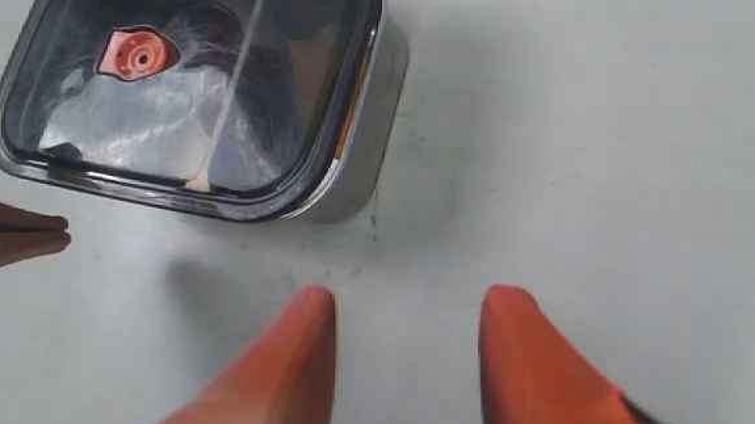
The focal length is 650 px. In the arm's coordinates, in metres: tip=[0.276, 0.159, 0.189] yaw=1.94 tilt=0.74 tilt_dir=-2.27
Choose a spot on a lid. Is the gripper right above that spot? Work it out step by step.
Lid: pixel (183, 76)
Where the gripper would land: (580, 342)
Gap right in the image ≈ -0.173 m
Gap up in the image ≈ 0.123 m
Image right, in the arm's axes = (cos(yaw), sin(yaw)) = (cos(1.94), sin(1.94)) = (-0.361, 0.933)
Image up, in the arm's axes = (-sin(yaw), cos(yaw)) = (-0.933, -0.361)
Move = gap right × image right + gap up × image up = -0.173 × (-0.361, 0.933) + 0.123 × (-0.933, -0.361) = (-0.052, -0.206) m
New position = tip + move = (0.276, 0.159) + (-0.052, -0.206) = (0.224, -0.047) m
Length of the move = √((-0.052)² + (-0.206)²) = 0.212 m
Lined up (within 0.02 m)? 0.212 ≥ 0.02, so no
